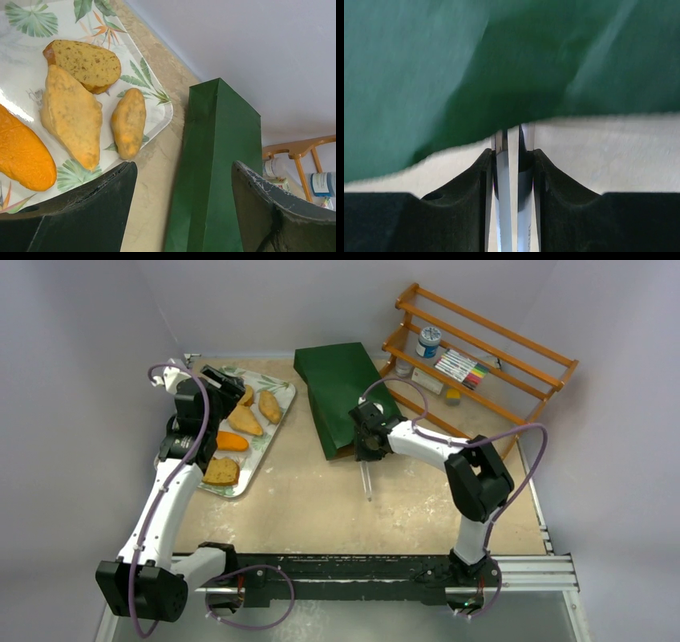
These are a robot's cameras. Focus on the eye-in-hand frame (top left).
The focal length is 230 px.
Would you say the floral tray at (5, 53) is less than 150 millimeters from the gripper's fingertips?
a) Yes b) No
b
